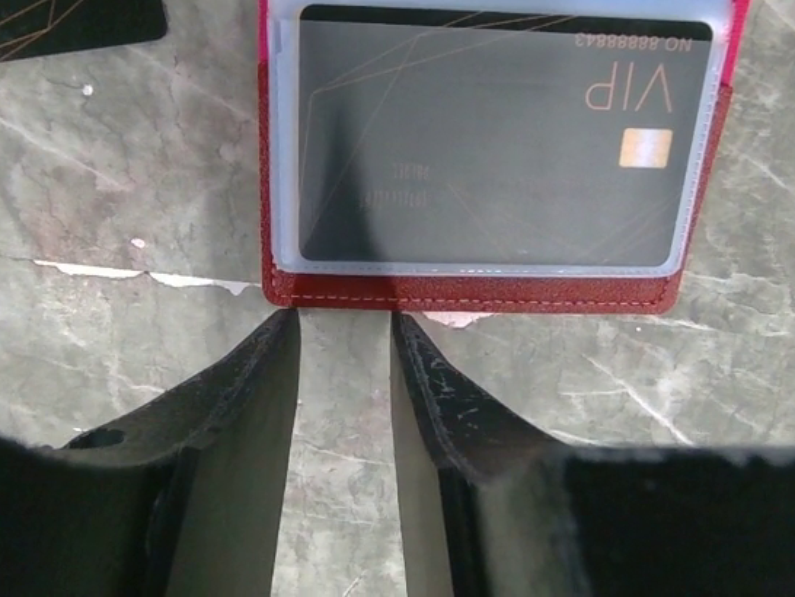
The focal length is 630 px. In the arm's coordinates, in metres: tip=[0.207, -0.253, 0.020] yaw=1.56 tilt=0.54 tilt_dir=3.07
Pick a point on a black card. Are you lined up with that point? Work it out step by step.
Black card: pixel (497, 127)
Going straight down, the gripper lands at: (344, 313)
Offset right in the picture ≈ 0.033 m
Offset up in the picture ≈ 0.046 m
Picture right, in the arm's axes = (cos(yaw), sin(yaw)) = (cos(1.56), sin(1.56)) = (0.011, 1.000)
Picture up, in the arm's axes = (-sin(yaw), cos(yaw)) = (-1.000, 0.011)
Move = offset right × picture right + offset up × picture up = 0.033 × (0.011, 1.000) + 0.046 × (-1.000, 0.011) = (-0.046, 0.034) m
New position = tip + move = (0.207, -0.253) + (-0.046, 0.034) = (0.161, -0.219) m
Distance to move = √((-0.046)² + 0.034²) = 0.057 m
Lined up (within 0.02 m)? 0.057 ≥ 0.02, so no
